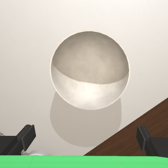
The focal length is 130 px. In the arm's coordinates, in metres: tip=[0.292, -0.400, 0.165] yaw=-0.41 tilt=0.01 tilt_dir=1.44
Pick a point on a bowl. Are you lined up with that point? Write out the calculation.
Bowl: at (89, 69)
Spot straight below the gripper: (95, 73)
Gap right in the image ≈ -0.014 m
Gap up in the image ≈ 0.010 m
Image right, in the arm's axes = (cos(yaw), sin(yaw)) = (cos(-0.41), sin(-0.41)) = (0.917, -0.399)
Image up, in the arm's axes = (-sin(yaw), cos(yaw)) = (0.399, 0.917)
Move = gap right × image right + gap up × image up = -0.014 × (0.917, -0.399) + 0.010 × (0.399, 0.917) = (-0.009, 0.015) m
New position = tip + move = (0.292, -0.400) + (-0.009, 0.015) = (0.283, -0.385) m
Distance to move = √((-0.009)² + 0.015²) = 0.017 m
Lined up (within 0.02 m)? 0.017 < 0.02, so yes
